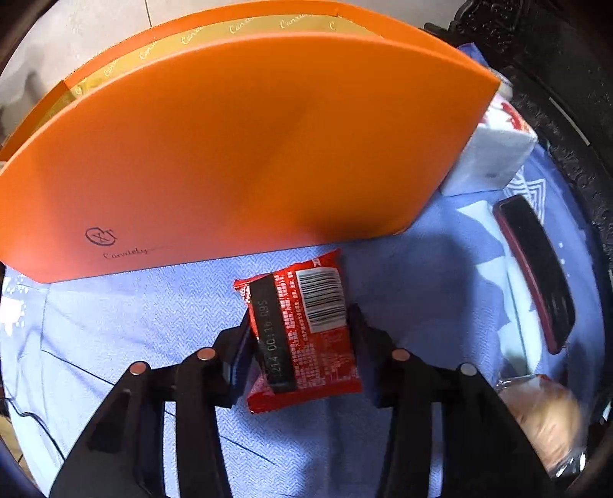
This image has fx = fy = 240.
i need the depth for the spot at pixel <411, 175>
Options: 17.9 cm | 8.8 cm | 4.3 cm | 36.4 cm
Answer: 8.8 cm
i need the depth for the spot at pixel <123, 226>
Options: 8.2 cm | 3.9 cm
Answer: 8.2 cm
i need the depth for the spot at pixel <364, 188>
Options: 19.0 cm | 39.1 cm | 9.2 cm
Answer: 9.2 cm
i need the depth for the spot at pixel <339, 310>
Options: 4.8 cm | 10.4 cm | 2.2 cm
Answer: 10.4 cm
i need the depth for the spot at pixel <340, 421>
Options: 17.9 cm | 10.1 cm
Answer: 10.1 cm
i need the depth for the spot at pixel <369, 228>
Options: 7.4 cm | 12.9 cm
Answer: 12.9 cm
